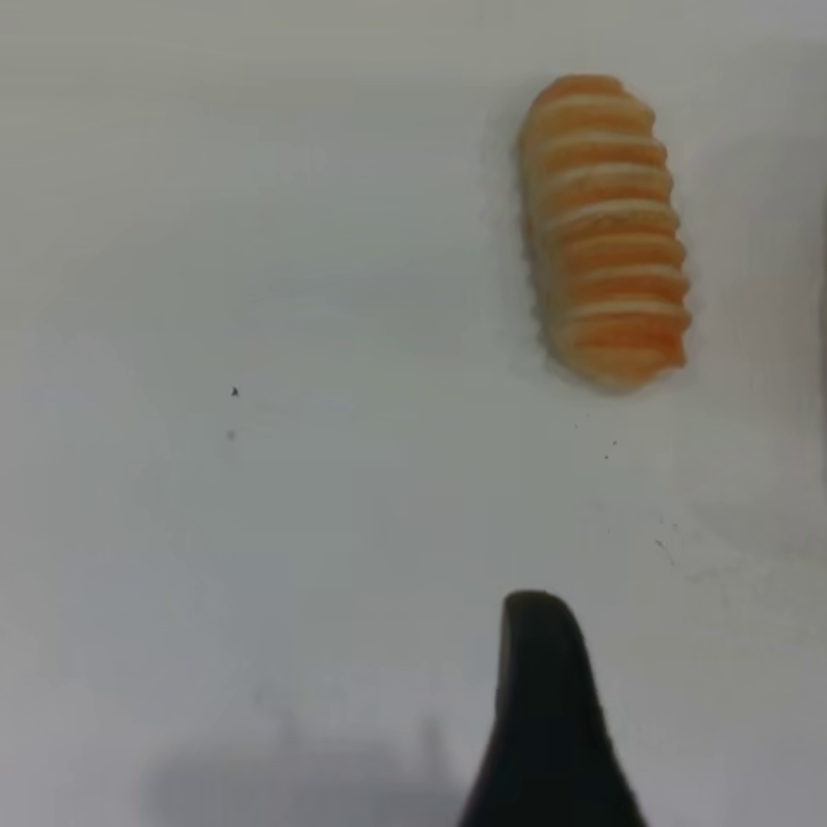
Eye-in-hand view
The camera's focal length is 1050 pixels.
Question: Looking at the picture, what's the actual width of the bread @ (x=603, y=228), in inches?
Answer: 2.5 in

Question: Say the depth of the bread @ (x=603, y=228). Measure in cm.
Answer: 44.8 cm

